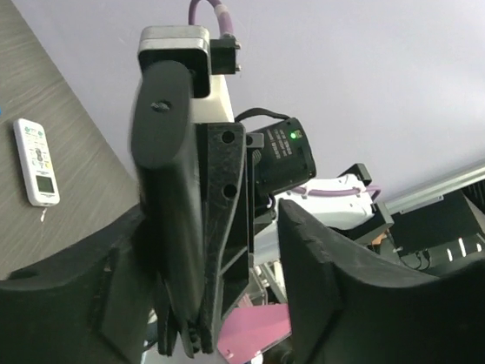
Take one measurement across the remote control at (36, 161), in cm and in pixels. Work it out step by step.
True size ≈ 4.4 cm
Edge pixels: (21, 165), (50, 159)
Size in the image = √((50 − 21)² + (165 − 159)²) = 30 px
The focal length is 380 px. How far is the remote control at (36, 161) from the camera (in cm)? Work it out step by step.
Distance = focal length × true size ÷ size in the image = 380 × 4.4 ÷ 30 = 55.7 cm
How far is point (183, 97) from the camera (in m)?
0.106
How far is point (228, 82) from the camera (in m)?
0.775
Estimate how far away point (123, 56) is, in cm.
74.8
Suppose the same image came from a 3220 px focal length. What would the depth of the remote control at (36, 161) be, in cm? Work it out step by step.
Distance = focal length × true size ÷ size in the image = 3220 × 4.4 ÷ 30 = 472.3 cm
